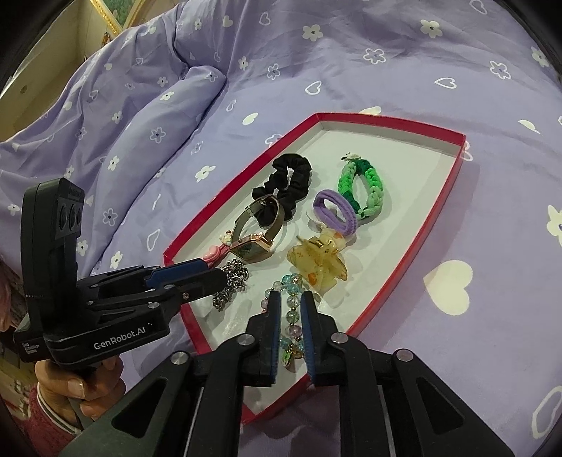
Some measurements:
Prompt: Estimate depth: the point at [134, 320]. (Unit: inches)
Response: 3.3 inches.

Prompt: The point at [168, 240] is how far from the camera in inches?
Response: 10.9 inches.

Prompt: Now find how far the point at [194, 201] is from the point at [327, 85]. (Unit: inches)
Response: 12.0 inches.

